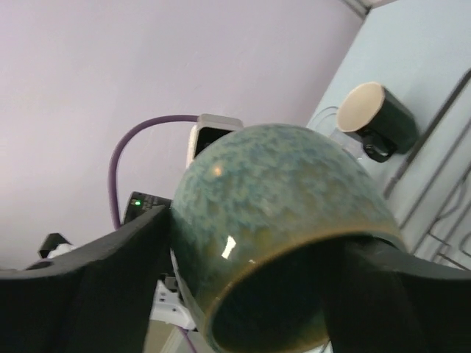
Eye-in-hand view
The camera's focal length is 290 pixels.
To push the dark cup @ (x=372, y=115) away from the green mug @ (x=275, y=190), should I put my hand on the right or left side of the dark cup, as seen from the camera?
left
If a grasp were aimed at the exact centre of this view, on which side of the dark cup would the gripper close, left or right?
left
